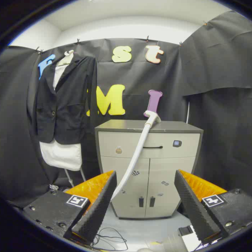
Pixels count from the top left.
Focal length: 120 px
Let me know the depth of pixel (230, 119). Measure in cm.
I'd say 44.4 centimeters.
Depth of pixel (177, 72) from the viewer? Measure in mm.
Estimated at 913 millimeters.
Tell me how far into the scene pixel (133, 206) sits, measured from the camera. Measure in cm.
Estimated at 63.3 centimeters.
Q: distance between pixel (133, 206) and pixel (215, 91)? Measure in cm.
Approximately 108.8 centimeters.
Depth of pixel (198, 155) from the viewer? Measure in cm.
About 50.2 centimeters.
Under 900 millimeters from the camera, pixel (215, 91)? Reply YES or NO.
YES
